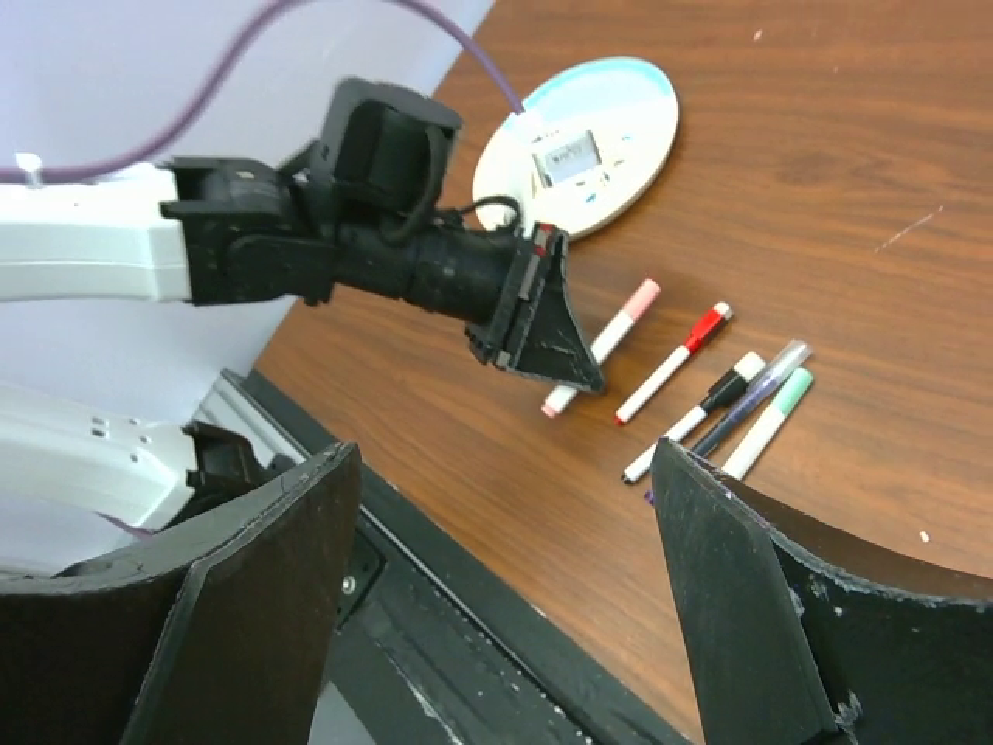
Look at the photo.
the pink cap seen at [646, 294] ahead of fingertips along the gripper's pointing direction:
9.9 inches
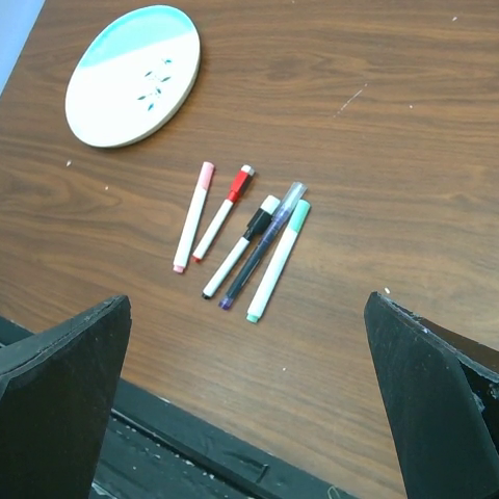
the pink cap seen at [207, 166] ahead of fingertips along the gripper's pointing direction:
10.8 inches
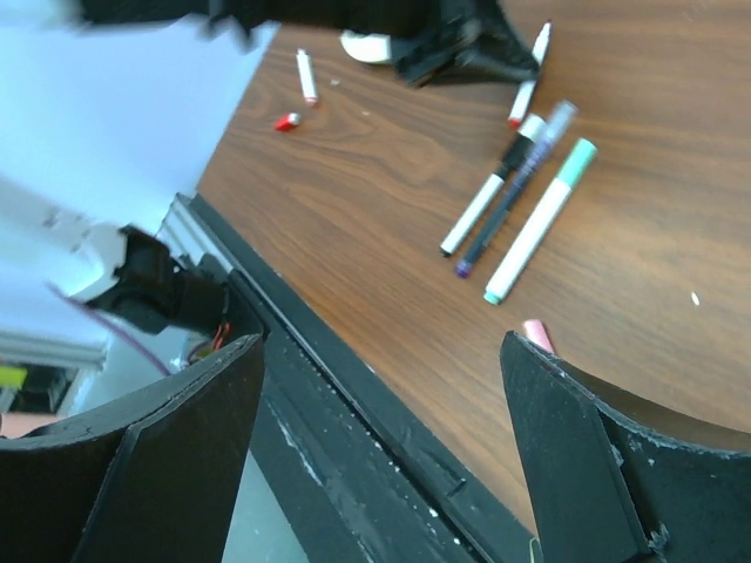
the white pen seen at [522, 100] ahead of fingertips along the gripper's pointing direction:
9.6 inches
